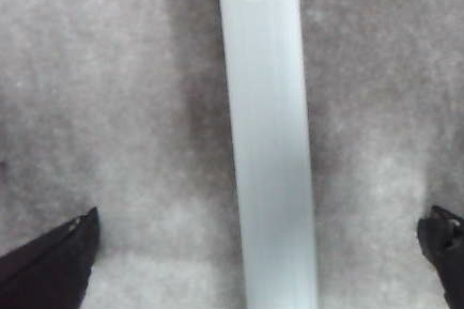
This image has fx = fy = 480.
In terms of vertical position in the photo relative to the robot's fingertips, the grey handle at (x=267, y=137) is further up.
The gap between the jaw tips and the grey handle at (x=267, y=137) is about 31mm.
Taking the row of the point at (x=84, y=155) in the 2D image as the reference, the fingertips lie below it.
